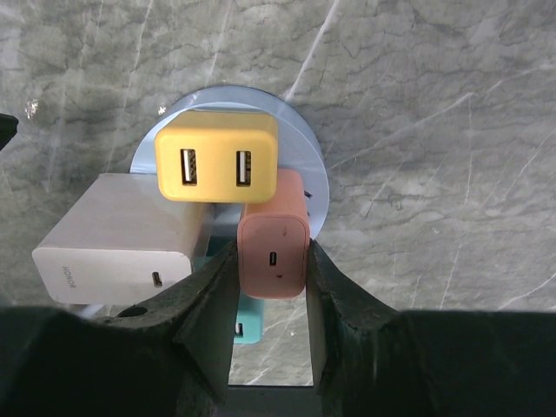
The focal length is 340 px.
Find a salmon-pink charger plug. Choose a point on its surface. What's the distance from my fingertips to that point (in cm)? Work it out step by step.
Where the fingertips would meet: pixel (272, 249), depth ≈ 14.9 cm
Salmon-pink charger plug: pixel (273, 229), depth ≈ 12.7 cm
Forward = object depth − fingertip depth = 12.7 − 14.9 = -2.2 cm
Right of the fingertips ≈ 0.1 cm
Down from the fingertips ≈ -1.0 cm
Total distance = √(forward² + right² + down²) = √((-2.2)² + 0.1² + (-1.0)²) = 2.4 cm
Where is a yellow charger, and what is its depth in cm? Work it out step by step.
Position in the image: (217, 156)
Edges: (155, 155), (277, 157)
Size in the image = √((277 − 155)² + (157 − 155)²) = 122 px
Physical size ≈ 4.0 cm
Depth = focal length × physical size / size in the image = 340 × 4.0 / 122 = 11.1 cm
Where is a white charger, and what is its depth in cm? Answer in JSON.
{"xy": [126, 242], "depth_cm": 12.0}
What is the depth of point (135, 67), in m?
0.165
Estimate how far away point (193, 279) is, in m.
0.100
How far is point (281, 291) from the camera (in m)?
0.142
